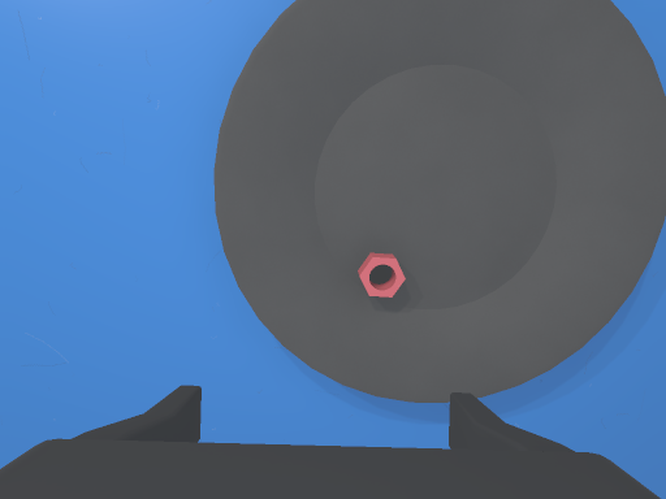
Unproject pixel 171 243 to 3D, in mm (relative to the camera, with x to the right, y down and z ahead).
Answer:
(-81, -3, 196)

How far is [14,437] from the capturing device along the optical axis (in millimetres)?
216

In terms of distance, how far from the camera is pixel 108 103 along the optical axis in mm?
182

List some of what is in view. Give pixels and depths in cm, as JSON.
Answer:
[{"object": "plate", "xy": [441, 182], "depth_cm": 18.9}, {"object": "nut", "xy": [386, 286], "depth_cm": 19.2}]

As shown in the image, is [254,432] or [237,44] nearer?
[237,44]

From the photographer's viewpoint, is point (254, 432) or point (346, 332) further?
point (254, 432)

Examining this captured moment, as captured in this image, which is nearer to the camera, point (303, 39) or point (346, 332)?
point (303, 39)

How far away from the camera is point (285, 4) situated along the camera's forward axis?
6.91 inches

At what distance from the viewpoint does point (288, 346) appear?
0.189 m

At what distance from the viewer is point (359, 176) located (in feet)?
0.614

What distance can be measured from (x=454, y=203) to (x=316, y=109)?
0.079 meters

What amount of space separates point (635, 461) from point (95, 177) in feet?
1.090

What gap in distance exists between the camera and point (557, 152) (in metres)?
0.186

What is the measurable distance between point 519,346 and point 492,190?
0.079 metres

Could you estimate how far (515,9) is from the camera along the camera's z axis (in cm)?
16.6

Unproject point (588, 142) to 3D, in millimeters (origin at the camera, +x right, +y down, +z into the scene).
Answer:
(118, -50, 181)

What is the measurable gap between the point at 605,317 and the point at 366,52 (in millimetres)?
168

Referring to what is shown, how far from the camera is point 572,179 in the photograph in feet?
0.614
